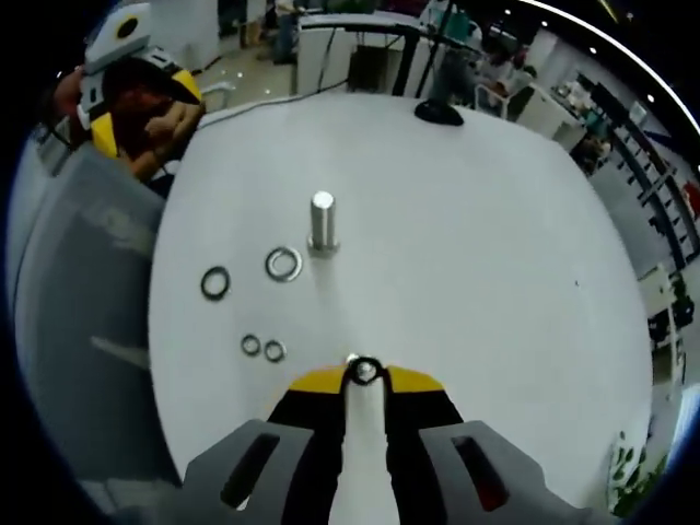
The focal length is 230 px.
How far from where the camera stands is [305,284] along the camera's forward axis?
0.206m

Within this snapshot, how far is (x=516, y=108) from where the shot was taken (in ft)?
6.044

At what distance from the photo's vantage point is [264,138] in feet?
0.955

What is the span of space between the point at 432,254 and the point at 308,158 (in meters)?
0.199

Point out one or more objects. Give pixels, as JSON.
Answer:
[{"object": "small washer", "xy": [363, 373]}]

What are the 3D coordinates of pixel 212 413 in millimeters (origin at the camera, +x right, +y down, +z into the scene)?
(-128, 129, 143)

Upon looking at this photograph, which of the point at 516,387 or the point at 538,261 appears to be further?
the point at 538,261

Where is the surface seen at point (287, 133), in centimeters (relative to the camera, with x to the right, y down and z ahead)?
(-10.8, -20.3, 30.0)

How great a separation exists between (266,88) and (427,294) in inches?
111.51

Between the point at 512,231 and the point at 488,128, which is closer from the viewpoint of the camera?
the point at 512,231

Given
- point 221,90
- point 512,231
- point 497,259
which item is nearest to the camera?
point 497,259

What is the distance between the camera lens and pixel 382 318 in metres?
0.202

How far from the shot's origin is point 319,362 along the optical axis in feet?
0.588

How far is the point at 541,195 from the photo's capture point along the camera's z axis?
0.341 metres

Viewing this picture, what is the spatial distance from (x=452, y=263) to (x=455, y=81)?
6.310 ft

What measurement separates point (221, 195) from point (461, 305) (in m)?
0.300

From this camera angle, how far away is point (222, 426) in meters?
0.140

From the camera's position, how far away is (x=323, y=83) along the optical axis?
148.8cm
